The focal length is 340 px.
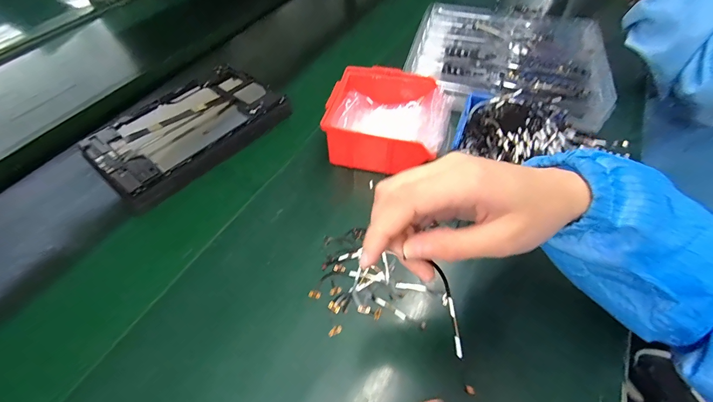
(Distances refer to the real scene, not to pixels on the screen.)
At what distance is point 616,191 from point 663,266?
0.199 feet

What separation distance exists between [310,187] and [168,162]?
0.176 metres

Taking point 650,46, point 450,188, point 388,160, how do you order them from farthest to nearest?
point 650,46 > point 388,160 > point 450,188

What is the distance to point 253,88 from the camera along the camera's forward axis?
19.92 inches

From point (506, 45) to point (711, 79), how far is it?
0.825ft

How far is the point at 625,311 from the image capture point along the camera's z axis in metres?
0.262

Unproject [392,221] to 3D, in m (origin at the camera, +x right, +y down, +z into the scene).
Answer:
(0.019, 0.010, 0.174)

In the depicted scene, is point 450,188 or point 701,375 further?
point 701,375

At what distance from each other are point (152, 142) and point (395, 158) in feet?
1.030

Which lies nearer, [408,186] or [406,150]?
[408,186]

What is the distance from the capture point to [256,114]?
462 mm

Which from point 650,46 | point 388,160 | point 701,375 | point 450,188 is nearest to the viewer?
point 450,188

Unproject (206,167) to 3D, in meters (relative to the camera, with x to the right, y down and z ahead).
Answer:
(-0.187, -0.042, 0.419)

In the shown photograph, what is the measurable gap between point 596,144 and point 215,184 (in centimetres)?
42.5

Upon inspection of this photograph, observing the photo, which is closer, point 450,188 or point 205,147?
point 450,188

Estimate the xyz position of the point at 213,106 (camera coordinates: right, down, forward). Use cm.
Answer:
(-20.4, -13.4, 48.1)

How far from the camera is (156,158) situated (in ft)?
1.376

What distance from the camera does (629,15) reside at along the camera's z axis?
18.81 inches

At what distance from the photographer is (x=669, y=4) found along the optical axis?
16.61 inches

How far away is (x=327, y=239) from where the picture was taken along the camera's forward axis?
1.191ft

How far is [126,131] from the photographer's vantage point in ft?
1.485

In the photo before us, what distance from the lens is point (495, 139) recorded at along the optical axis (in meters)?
0.361

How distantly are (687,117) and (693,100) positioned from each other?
0.074 metres
